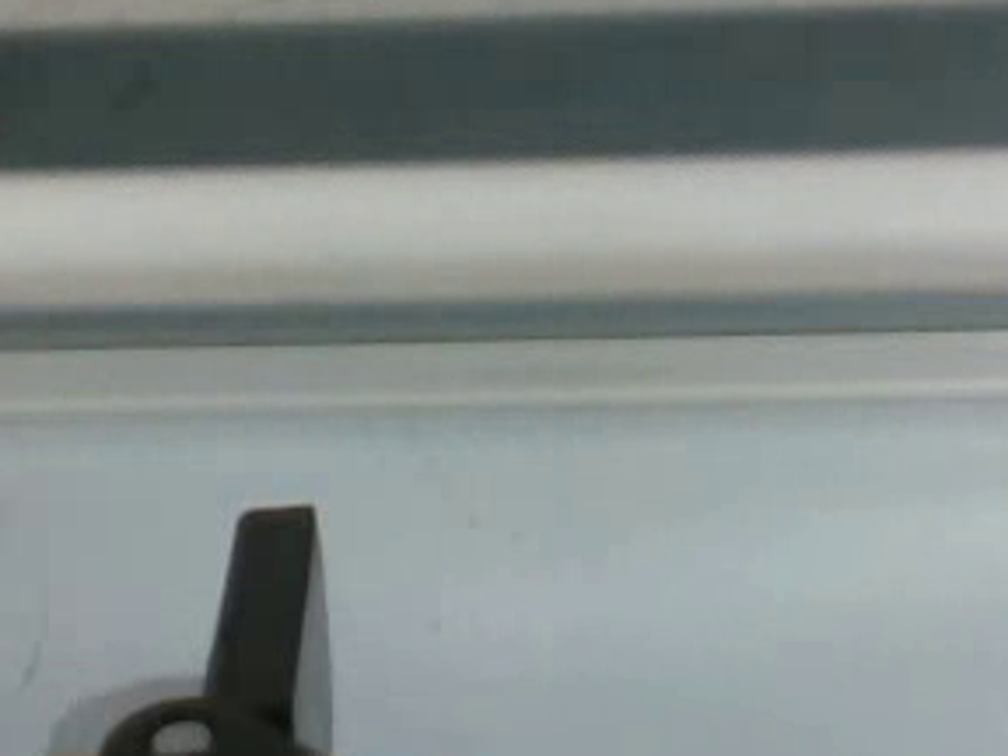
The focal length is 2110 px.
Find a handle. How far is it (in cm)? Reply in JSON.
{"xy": [442, 215], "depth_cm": 31.7}
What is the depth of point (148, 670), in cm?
60.6
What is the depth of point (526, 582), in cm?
60.7
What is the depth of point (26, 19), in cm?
34.4
